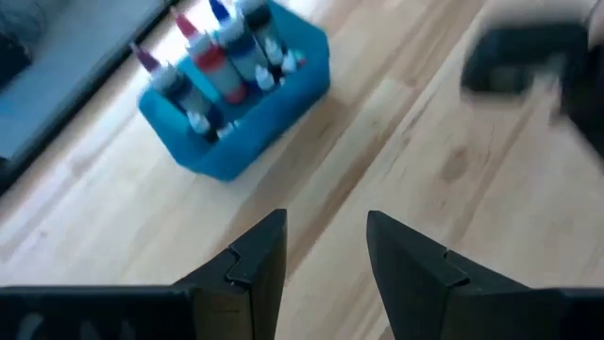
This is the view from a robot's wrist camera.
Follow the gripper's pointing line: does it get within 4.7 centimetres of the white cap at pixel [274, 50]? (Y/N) N
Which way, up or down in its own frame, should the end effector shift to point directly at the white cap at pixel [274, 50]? up
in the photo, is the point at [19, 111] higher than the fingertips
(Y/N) Y
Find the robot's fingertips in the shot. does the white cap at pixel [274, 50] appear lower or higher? higher
